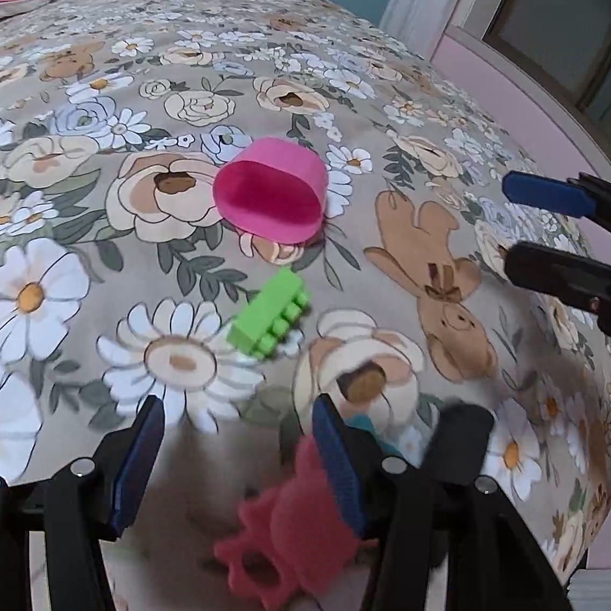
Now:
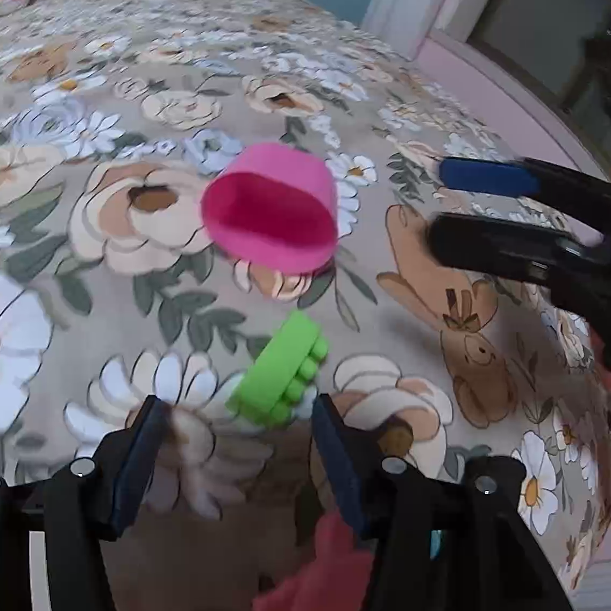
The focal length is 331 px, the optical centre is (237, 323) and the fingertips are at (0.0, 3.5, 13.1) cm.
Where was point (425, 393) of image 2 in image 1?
[399, 345]
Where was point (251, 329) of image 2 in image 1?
[251, 285]
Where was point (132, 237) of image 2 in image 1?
[157, 213]
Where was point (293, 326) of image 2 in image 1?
[280, 279]
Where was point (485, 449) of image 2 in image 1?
[457, 401]
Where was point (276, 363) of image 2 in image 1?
[265, 304]
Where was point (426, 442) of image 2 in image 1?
[398, 386]
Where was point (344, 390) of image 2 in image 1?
[326, 336]
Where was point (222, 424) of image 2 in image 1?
[222, 354]
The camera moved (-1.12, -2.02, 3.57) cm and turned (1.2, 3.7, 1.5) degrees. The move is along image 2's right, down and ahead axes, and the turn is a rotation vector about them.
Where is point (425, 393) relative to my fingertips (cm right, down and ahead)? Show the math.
In image 1: (399, 345)
Lens distortion: too large to triangulate
Estimated depth ≈ 14.2 cm
Right of the camera ≈ 9.3 cm
Down from the camera ≈ 3.5 cm
From the fingertips = (right, down, depth) - fingertips = (9.3, 3.5, 14.2) - (0.0, 3.5, 13.1) = (9.3, 0.0, 1.1) cm
Would closing now pinch that exact spot? no
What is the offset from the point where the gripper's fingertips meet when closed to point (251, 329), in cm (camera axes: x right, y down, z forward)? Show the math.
In image 1: (251, 285)
Lens distortion: small
Without the rotation = (251, 285) rotated by (-1.2, -3.7, -1.5) degrees = (229, 292)
Shift in y = 292 - 329 = -37 px
Pixels from centre = 292 - 323 = -31 px
Depth = (focal length · move down - pixels from centre · move ahead) / shift = (331 · (-2.02) - (-31) · 3.57) / (-37) = (-668.62 - (-110.67)) / (-37) = -557.95 / (-37) = 15.1 cm
Right of the camera = (x - centre x) · depth / focal length = (251 - 237) · 15.1 / 331 = 0.6 cm
Down from the camera = (y - centre y) · depth / focal length = (329 - 323) · 15.1 / 331 = 0.3 cm
From the fingertips = (right, down, depth) - fingertips = (0.6, 0.3, 15.1) - (0.0, 3.5, 13.1) = (0.6, -3.2, 2.0) cm
Would closing now pinch that exact spot? no
